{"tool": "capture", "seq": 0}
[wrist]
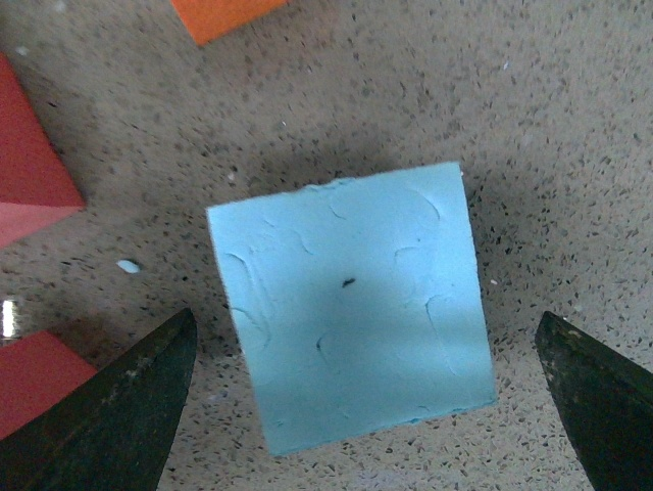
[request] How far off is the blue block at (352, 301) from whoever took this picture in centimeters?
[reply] 9.2 cm
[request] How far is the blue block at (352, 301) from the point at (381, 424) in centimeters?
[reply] 3.0 cm
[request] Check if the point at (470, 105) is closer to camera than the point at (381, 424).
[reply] Nope
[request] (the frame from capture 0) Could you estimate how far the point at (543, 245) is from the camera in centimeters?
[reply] 15.8 cm
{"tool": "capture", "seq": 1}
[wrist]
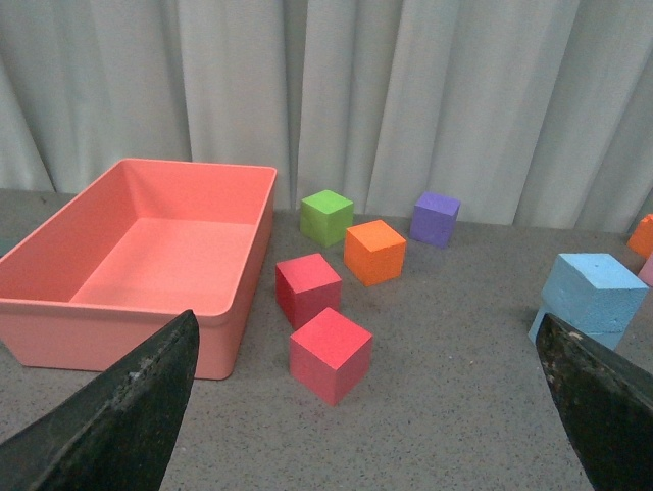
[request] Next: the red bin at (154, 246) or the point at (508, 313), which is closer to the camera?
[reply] The point at (508, 313)
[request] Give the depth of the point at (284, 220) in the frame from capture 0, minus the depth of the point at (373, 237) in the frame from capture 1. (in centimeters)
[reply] -46.3 cm
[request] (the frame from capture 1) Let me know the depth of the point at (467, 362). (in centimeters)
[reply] 45.8 cm
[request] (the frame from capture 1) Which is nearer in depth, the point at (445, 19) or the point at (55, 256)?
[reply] The point at (55, 256)
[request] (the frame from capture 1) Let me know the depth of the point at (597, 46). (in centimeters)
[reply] 57.7 cm
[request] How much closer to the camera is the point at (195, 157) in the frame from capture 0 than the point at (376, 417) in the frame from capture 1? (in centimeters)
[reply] 24.8 cm
